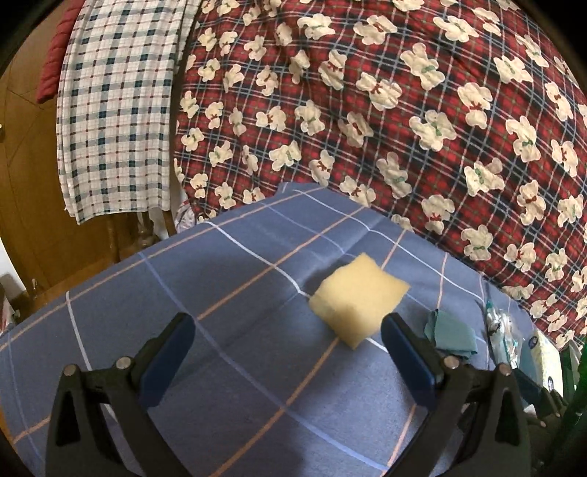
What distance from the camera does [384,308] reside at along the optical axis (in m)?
0.156

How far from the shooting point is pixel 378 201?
0.396m

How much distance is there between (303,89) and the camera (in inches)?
14.56

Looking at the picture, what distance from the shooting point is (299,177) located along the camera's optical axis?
18.92 inches

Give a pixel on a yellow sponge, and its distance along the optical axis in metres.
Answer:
[358, 299], 0.158 metres

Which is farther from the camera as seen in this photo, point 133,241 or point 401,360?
point 133,241

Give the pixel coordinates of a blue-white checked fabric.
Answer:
(117, 110)

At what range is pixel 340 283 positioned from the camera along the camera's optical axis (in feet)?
0.549

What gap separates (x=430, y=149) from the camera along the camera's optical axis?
27.0 cm

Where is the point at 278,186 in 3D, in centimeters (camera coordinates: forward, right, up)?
(47.9, -1.9, 14.1)

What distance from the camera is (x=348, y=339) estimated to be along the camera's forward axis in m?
0.162

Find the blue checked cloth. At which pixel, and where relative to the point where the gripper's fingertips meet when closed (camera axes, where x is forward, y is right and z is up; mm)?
(228, 279), offset (66, -53, 9)

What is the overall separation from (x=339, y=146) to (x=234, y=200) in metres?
0.330

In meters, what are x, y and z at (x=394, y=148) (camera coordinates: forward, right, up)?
(0.312, 0.176, 0.169)

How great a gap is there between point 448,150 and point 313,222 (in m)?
0.246

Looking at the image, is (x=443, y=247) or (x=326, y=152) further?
(x=326, y=152)

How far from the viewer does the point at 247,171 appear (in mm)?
541

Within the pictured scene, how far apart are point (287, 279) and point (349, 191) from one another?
0.287 m

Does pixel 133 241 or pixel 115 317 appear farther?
pixel 133 241

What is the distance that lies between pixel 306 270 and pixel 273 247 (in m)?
0.046
